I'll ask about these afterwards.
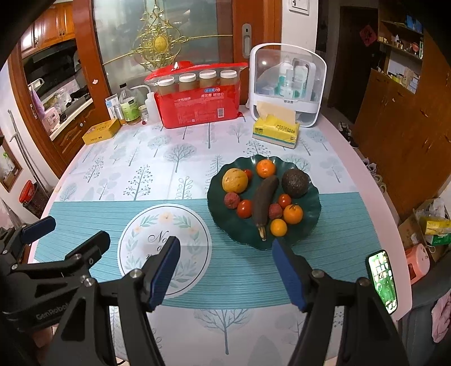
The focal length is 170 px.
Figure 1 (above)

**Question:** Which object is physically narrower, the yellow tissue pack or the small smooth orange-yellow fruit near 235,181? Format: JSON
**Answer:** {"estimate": "small smooth orange-yellow fruit"}

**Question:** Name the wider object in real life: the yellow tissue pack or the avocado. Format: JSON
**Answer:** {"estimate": "yellow tissue pack"}

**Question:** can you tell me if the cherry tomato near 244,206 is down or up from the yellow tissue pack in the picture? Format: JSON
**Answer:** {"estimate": "down"}

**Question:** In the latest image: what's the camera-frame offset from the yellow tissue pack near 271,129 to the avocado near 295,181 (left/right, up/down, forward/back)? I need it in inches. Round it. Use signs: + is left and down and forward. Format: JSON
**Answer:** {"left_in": 0, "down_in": 6, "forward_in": -5}

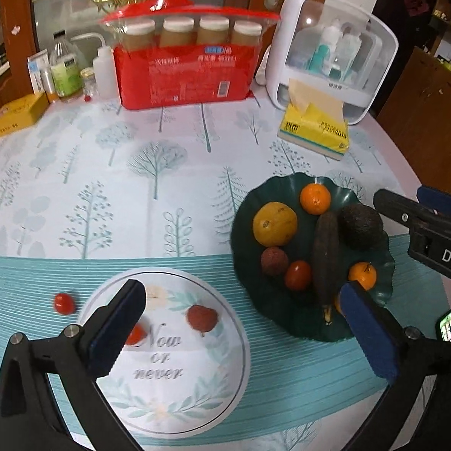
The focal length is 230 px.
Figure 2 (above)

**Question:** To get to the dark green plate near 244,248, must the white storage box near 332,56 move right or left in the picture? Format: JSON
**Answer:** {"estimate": "left"}

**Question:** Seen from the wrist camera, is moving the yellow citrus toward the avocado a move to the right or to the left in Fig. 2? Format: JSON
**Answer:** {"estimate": "right"}

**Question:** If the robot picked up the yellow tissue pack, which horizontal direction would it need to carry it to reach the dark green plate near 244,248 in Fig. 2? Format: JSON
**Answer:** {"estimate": "left"}

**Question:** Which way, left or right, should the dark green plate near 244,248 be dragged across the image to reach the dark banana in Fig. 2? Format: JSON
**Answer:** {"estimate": "right"}

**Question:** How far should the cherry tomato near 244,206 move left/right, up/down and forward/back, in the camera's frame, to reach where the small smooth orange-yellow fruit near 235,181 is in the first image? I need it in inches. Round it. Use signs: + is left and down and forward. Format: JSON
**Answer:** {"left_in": 1, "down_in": -2, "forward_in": 1}

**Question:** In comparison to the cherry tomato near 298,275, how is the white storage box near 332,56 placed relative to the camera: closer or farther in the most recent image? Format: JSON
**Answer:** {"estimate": "farther"}

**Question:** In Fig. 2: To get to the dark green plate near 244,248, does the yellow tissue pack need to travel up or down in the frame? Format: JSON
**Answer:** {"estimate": "down"}

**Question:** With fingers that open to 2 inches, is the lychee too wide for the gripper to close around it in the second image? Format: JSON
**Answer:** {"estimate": false}

